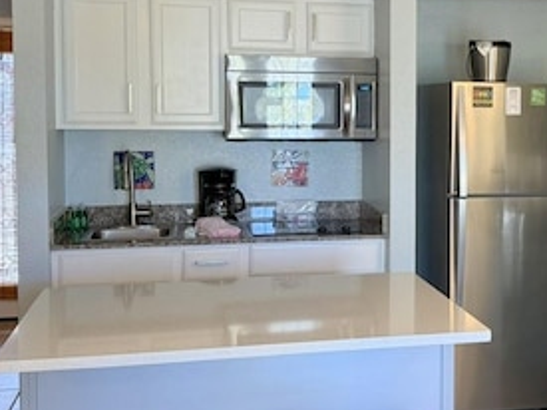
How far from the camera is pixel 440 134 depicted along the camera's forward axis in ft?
13.3

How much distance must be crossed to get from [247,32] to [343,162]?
0.96 m

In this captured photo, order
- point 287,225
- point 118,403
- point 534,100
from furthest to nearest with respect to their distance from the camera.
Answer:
point 287,225, point 534,100, point 118,403

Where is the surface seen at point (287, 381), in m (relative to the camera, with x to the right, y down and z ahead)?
(0.05, 0.50, 2.54)

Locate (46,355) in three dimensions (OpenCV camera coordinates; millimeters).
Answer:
(-526, 352, 2181)

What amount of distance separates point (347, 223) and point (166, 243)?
104 cm

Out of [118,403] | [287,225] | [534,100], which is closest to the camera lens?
[118,403]

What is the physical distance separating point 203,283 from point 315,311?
0.58m

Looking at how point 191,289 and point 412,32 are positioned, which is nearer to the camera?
point 191,289

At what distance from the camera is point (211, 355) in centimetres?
220

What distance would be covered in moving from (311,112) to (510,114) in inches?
39.0

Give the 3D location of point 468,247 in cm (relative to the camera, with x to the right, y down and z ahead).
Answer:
(92, 20, 400)

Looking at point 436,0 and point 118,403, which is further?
point 436,0

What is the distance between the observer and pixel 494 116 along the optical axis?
12.9 feet

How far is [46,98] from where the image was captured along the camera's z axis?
3950mm

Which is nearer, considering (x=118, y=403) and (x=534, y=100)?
(x=118, y=403)

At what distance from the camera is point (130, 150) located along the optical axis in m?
4.75

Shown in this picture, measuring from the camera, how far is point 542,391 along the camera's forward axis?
4138mm

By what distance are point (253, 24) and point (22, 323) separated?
7.20 feet

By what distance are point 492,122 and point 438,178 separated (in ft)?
1.28

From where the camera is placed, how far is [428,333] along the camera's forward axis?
2.27 m

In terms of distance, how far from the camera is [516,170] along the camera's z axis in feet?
13.0

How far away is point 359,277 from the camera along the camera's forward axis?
303 centimetres
